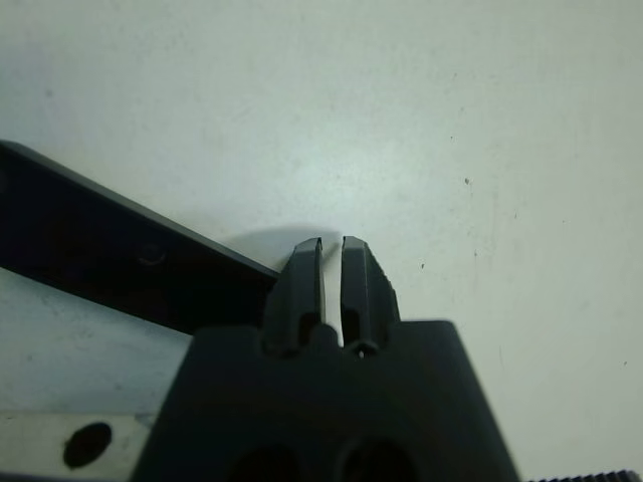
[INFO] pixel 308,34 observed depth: 3.9 inches.
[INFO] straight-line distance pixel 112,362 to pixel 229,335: 2.9 inches.
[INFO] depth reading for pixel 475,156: 5.3 inches.
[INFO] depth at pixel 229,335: 2.5 inches.
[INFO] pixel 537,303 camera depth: 7.3 inches.
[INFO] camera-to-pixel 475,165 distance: 5.4 inches.
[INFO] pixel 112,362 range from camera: 4.1 inches.
